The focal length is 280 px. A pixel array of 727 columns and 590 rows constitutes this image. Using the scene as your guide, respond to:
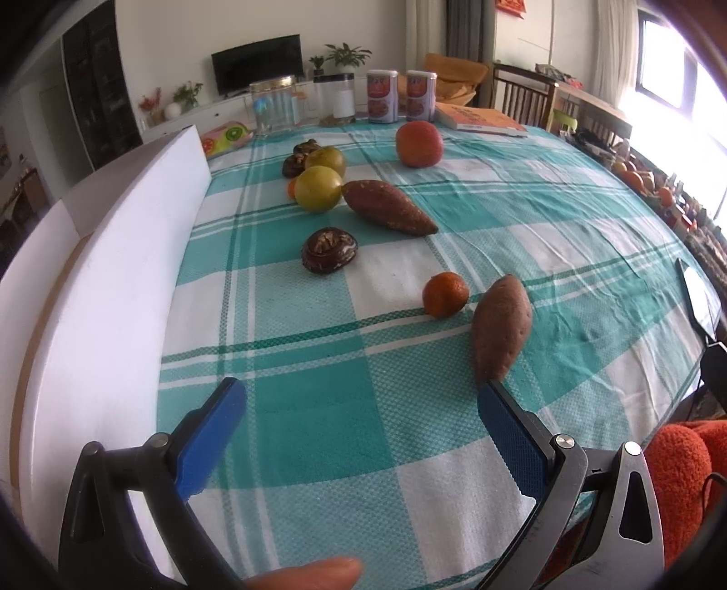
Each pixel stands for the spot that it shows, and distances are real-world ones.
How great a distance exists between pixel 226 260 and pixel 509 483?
0.282 meters

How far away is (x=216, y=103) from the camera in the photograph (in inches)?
75.93

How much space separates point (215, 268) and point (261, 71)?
2853mm

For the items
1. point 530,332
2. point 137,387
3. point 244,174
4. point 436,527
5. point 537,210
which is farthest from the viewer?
point 244,174

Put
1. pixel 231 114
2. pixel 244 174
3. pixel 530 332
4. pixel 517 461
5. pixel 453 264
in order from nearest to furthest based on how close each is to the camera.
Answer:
pixel 517 461 < pixel 530 332 < pixel 453 264 < pixel 244 174 < pixel 231 114

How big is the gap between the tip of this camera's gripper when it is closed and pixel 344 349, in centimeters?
5.1

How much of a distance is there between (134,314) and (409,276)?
21.2 centimetres

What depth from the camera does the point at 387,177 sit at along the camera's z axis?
0.328m

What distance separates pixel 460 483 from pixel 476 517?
2.4 cm

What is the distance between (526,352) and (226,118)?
2.955 metres

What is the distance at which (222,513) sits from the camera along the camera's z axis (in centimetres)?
11.0

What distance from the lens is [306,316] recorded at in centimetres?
19.9

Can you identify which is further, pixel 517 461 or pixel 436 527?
pixel 436 527

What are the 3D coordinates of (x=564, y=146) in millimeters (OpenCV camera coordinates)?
(531, -401, 502)

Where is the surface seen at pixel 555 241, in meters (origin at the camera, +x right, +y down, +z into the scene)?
(0.216, -0.065, 0.250)

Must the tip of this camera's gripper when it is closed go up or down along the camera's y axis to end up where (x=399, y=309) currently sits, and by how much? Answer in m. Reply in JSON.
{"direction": "up", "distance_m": 0.029}

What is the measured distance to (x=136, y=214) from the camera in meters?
0.162

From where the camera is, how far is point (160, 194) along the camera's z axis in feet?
0.665

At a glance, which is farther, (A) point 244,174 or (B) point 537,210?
(A) point 244,174

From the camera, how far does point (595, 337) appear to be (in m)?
0.172

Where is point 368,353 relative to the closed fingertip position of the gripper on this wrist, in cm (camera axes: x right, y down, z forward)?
(0.6, -0.1, 4.7)

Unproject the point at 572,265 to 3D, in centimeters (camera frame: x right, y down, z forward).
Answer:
(21.6, -3.6, 22.4)

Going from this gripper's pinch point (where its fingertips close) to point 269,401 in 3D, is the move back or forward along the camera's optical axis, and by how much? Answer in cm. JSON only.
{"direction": "forward", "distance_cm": 2.8}

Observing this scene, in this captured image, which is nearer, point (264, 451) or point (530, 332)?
point (264, 451)

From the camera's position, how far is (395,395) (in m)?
0.157

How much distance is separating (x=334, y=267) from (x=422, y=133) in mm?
231

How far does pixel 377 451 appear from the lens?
0.138 m
